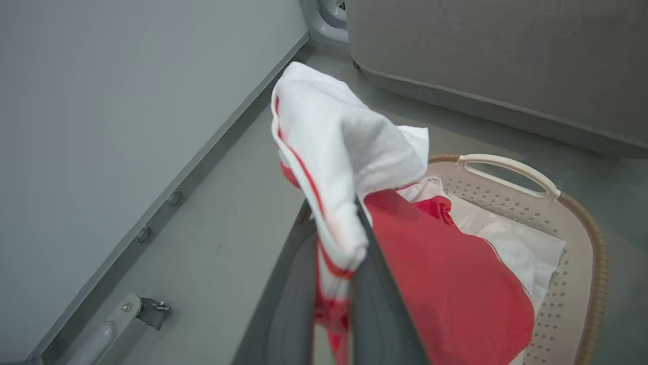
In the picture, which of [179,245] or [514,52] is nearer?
[514,52]

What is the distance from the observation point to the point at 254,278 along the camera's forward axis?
17.76 inches

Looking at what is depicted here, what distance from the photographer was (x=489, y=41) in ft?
1.021

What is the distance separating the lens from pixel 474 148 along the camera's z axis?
464 mm

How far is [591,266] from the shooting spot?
10.29 inches

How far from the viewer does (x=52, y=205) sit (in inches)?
14.04

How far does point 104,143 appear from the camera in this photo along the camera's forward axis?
38.5cm

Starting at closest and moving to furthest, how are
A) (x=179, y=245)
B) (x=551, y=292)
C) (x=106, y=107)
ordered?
(x=551, y=292)
(x=106, y=107)
(x=179, y=245)

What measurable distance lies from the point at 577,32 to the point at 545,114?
128 mm

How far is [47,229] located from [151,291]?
21.1cm

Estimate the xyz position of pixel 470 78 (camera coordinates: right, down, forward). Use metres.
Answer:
(0.218, -0.145, 0.367)

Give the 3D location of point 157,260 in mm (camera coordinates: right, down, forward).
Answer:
(-356, 181, 519)

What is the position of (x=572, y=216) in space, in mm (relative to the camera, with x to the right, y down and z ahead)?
(292, 49, 280)

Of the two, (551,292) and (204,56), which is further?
(204,56)

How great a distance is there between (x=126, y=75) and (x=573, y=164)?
0.748 m

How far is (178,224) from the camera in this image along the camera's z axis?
54.8cm

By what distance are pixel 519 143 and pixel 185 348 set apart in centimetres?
70.1

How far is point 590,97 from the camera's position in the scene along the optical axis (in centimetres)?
29.0

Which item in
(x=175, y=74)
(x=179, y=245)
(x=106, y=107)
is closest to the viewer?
(x=106, y=107)

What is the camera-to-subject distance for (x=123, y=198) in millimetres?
442

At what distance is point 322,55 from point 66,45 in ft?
1.780

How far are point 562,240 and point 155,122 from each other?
637mm

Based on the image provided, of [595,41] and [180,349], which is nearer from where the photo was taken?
[595,41]
